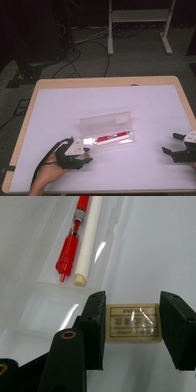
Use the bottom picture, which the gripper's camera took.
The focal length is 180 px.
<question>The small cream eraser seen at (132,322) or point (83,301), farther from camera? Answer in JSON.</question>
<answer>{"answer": "point (83,301)"}</answer>
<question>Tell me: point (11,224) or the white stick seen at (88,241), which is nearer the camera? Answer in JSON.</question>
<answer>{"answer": "white stick seen at (88,241)"}</answer>
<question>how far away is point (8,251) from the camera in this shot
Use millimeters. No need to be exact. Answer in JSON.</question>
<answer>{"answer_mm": 213}</answer>
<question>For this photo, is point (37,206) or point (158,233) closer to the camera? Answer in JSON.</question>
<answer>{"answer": "point (158,233)"}</answer>
